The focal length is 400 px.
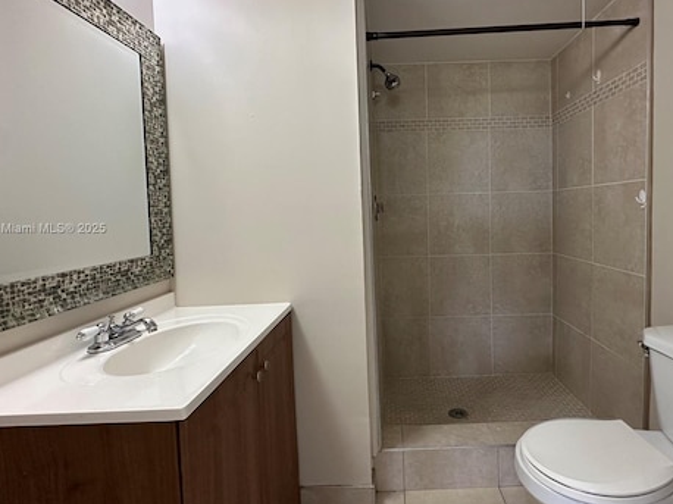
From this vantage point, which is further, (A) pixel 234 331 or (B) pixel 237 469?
(A) pixel 234 331

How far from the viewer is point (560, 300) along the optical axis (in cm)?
232

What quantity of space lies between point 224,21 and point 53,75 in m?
0.67

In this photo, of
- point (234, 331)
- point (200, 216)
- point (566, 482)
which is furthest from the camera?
point (200, 216)

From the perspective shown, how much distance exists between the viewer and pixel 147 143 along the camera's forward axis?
151cm

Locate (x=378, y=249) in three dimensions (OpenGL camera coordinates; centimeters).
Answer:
(27, 2, -242)

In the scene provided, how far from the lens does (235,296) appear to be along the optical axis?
1.66 m

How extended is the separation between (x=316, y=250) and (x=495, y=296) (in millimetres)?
1453

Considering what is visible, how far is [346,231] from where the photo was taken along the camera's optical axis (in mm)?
1567

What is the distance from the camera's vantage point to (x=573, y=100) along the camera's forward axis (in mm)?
2007

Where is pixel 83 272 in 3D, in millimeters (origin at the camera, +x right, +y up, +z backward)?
(-690, -51, -1217)

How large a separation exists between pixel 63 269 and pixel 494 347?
2288 mm

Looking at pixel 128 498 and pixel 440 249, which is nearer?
pixel 128 498

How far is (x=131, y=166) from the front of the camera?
1.44 metres

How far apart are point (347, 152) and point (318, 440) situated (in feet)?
3.83

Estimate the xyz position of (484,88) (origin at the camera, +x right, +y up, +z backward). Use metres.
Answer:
(0.94, 1.03, -2.34)

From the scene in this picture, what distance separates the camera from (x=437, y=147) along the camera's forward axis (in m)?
2.42

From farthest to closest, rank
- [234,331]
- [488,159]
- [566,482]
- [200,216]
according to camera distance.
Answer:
[488,159]
[200,216]
[234,331]
[566,482]

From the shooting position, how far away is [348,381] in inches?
64.7

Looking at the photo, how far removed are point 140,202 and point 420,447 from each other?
1.50 m

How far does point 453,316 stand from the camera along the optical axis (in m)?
2.54

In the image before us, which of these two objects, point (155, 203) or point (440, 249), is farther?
point (440, 249)

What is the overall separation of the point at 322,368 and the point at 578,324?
147 centimetres
